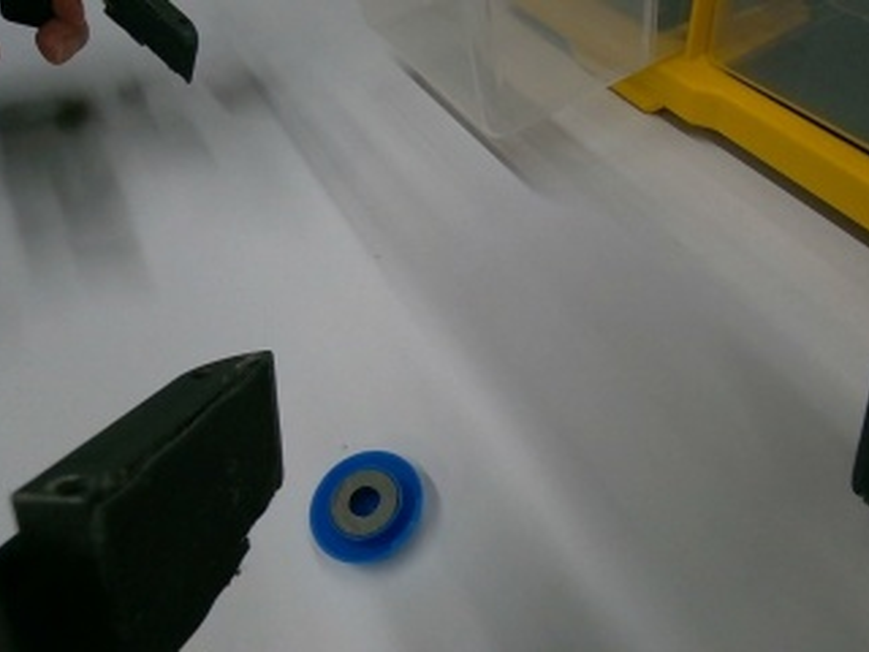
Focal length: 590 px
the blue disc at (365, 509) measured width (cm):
3
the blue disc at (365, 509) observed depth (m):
0.15
